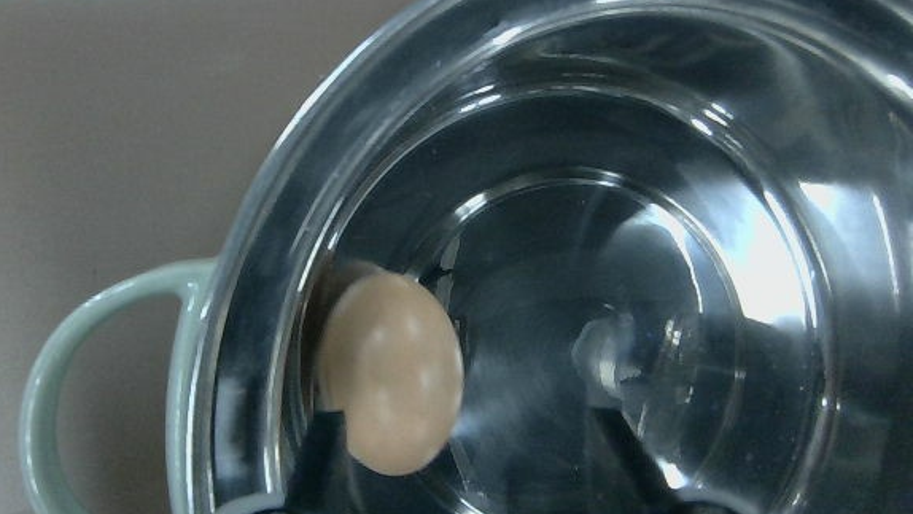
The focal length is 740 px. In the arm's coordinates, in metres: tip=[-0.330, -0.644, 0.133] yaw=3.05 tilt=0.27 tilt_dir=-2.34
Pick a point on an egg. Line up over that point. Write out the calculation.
Egg: at (388, 362)
Spot straight below the gripper: (421, 407)
Gap right in the image ≈ -0.010 m
Gap up in the image ≈ 0.013 m
Image right, in the arm's axes = (cos(yaw), sin(yaw)) = (cos(3.05), sin(3.05)) = (-0.996, 0.091)
Image up, in the arm's axes = (-sin(yaw), cos(yaw)) = (-0.091, -0.996)
Move = gap right * image right + gap up * image up = -0.010 * (-0.996, 0.091) + 0.013 * (-0.091, -0.996) = (0.009, -0.014) m
Goal = tip + move = (-0.330, -0.644) + (0.009, -0.014) = (-0.321, -0.658) m
Distance to move = sqrt(0.009^2 + (-0.014)^2) = 0.017 m
Lined up before the move (within 0.02 m)? 0.017 < 0.02, so yes
